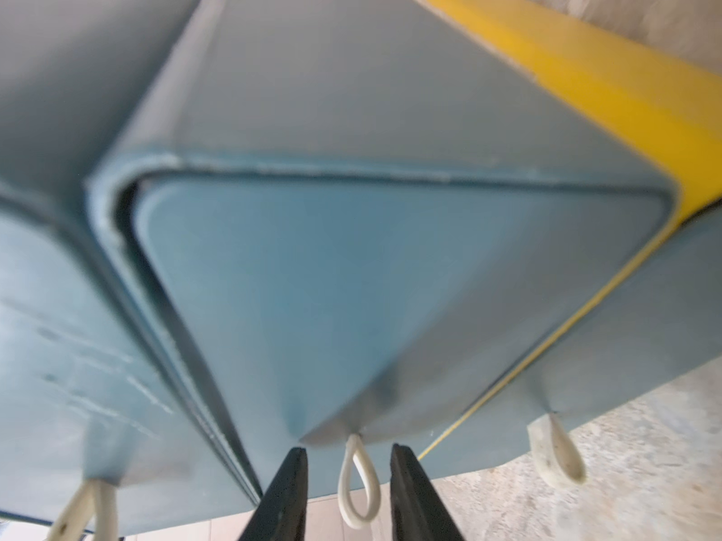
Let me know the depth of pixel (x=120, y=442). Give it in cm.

7.4cm

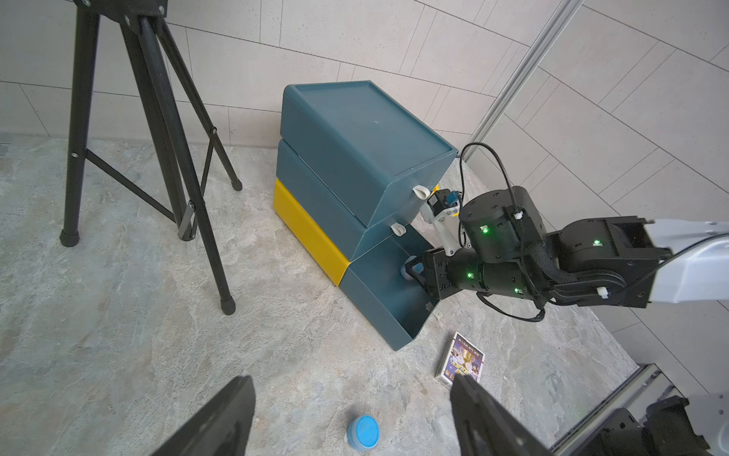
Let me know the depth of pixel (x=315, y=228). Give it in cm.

40.7cm

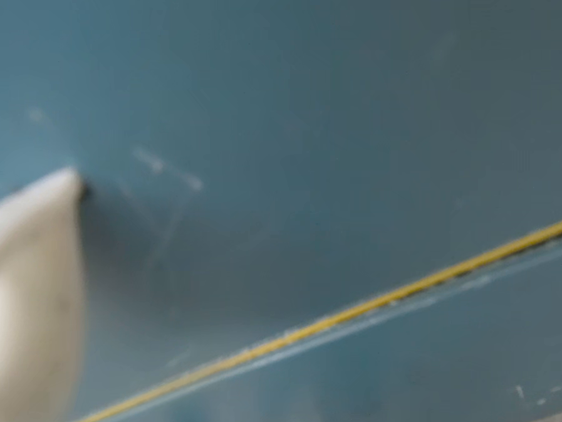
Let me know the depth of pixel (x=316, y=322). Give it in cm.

6.5cm

